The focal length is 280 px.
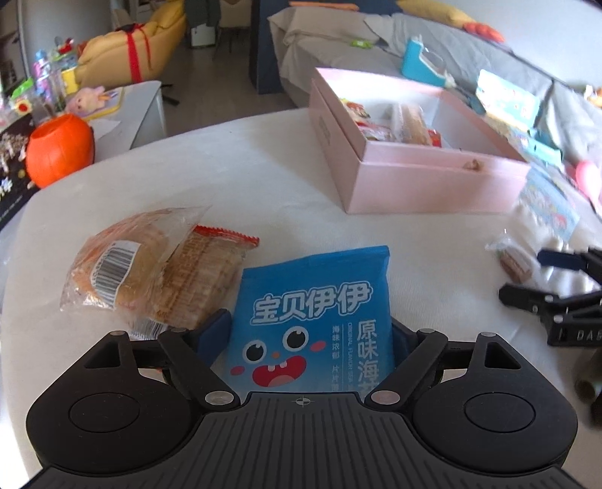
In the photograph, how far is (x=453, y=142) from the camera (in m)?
0.330

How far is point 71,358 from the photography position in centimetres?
12.5

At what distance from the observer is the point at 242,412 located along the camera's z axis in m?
0.055

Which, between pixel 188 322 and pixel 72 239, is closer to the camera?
pixel 188 322

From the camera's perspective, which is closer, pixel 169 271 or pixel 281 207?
pixel 169 271

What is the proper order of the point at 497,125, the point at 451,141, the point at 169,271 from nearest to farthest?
the point at 169,271
the point at 451,141
the point at 497,125

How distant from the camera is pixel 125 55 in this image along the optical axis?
1.028m

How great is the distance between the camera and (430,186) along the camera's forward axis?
0.212 m

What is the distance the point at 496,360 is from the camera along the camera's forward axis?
0.239 feet

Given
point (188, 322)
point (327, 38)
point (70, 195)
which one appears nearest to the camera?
point (188, 322)

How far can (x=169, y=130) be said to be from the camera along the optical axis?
1326 millimetres

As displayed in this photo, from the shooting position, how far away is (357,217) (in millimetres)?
225

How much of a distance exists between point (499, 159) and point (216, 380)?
26.4 cm

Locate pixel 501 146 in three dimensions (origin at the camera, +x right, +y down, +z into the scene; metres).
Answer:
(0.225, -0.116, 0.245)

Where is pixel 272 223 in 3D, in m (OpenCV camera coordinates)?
(-0.022, -0.019, 0.213)

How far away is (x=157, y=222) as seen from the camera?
141 millimetres

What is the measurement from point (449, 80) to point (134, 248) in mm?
1117

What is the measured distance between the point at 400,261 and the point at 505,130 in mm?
692

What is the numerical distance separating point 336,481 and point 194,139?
32.3 centimetres

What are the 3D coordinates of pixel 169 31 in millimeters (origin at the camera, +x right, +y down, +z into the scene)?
(-760, -1242, 1117)

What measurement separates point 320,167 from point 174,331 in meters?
0.214

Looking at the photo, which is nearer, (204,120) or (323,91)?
(323,91)

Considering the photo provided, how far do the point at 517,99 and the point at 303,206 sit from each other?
1.044 meters
